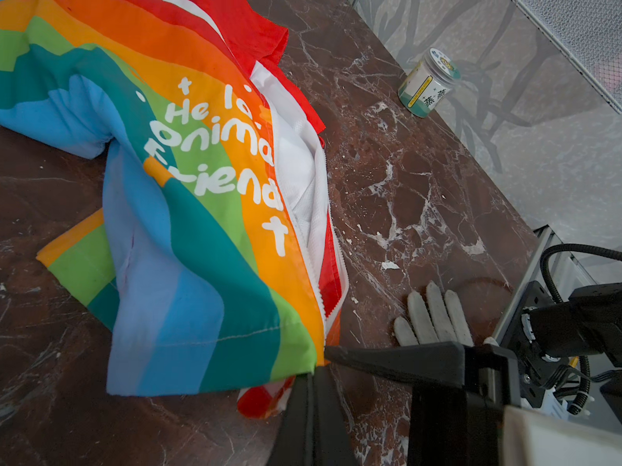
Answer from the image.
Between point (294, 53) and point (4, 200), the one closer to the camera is point (4, 200).
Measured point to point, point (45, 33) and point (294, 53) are 13 in apart.
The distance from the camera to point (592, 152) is 19 in.
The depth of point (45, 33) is 8 in.
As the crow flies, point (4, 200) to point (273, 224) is 8 in.
